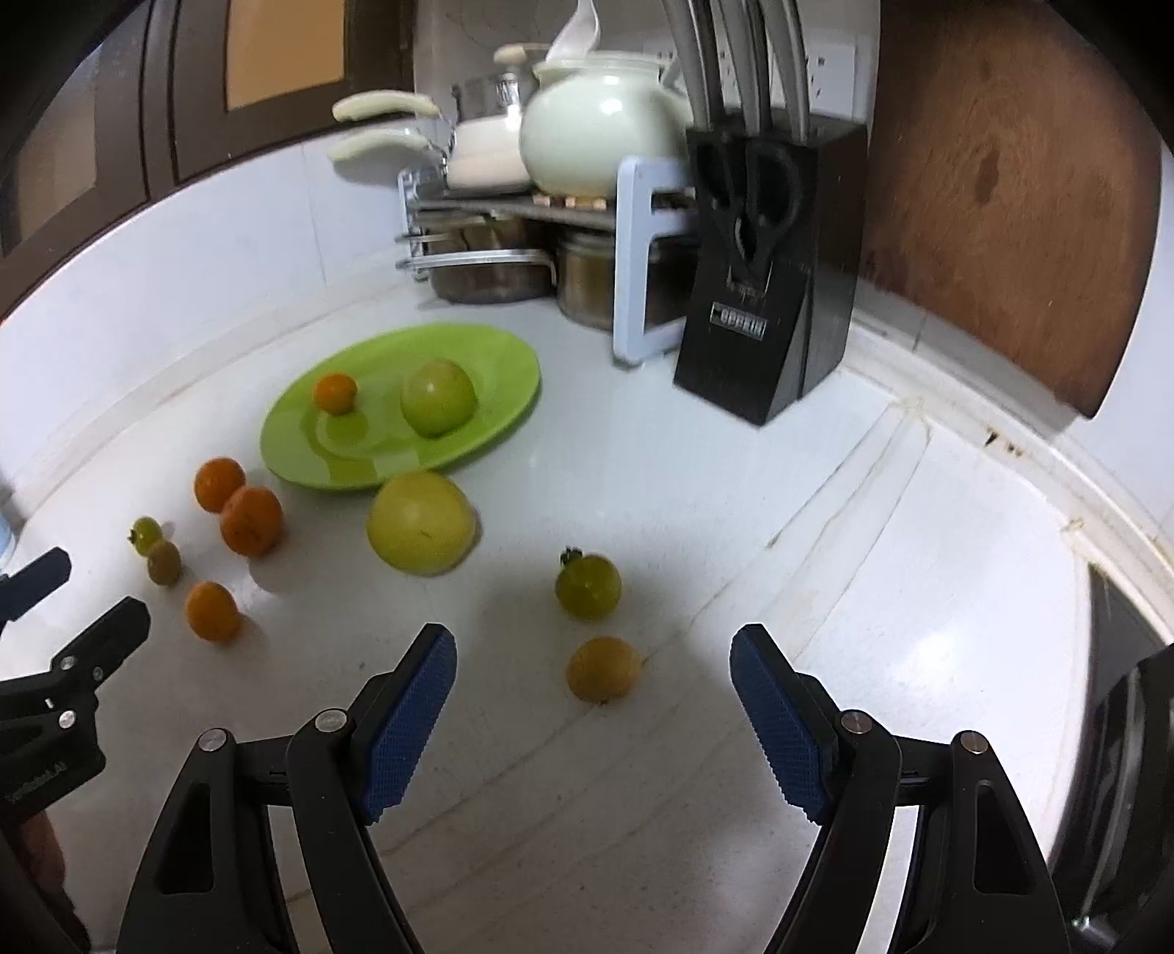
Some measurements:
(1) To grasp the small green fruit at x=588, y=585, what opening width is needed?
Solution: 2.8 centimetres.
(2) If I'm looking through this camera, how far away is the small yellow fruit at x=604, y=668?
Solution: 15.8 centimetres.
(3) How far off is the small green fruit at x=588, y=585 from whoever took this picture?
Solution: 18.4 centimetres.
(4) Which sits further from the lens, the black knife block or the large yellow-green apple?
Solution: The black knife block.
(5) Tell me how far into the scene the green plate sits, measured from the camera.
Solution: 32.8 centimetres.
